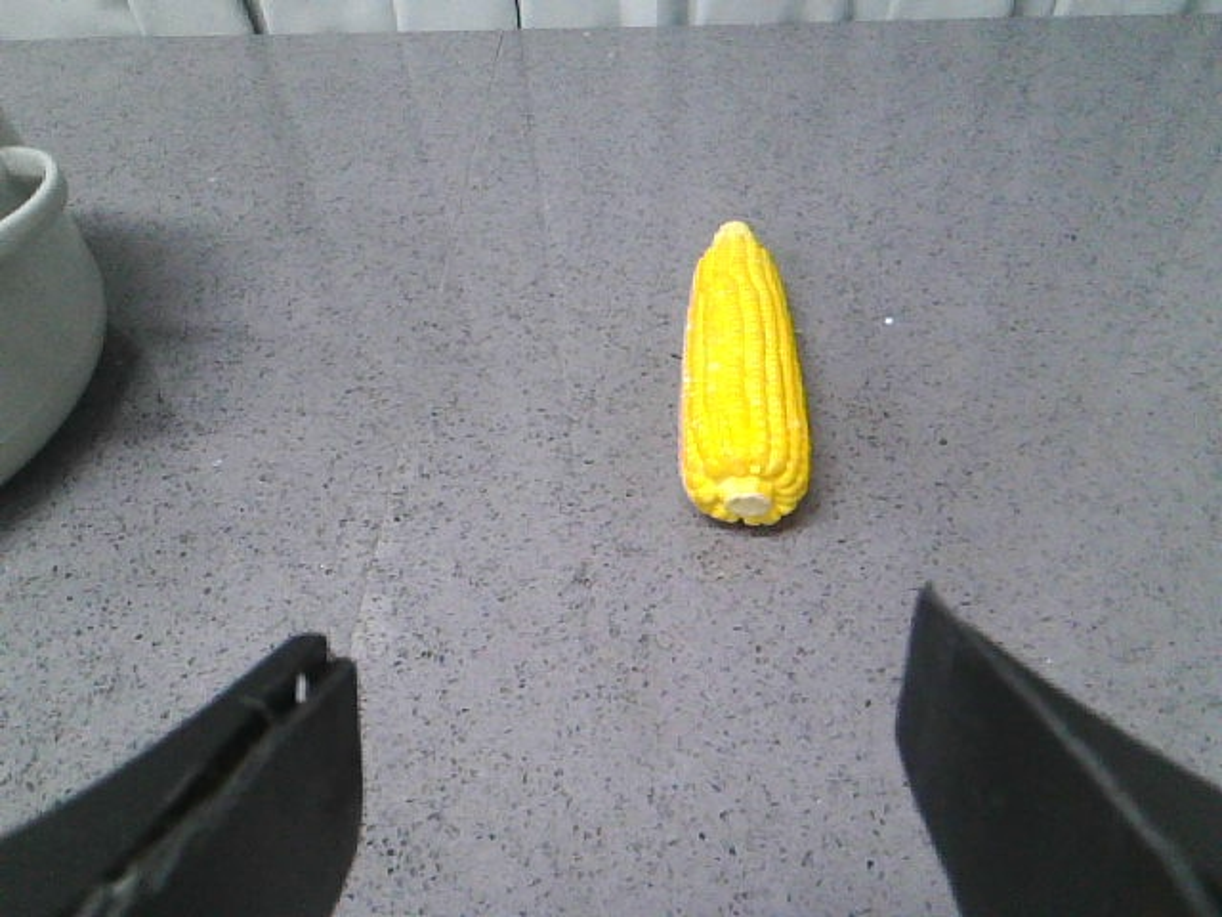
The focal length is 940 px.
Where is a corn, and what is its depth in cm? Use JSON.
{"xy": [745, 434], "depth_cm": 35.7}
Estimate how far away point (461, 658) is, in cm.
34.4
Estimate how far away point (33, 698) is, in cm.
33.9
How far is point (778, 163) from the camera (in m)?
0.563
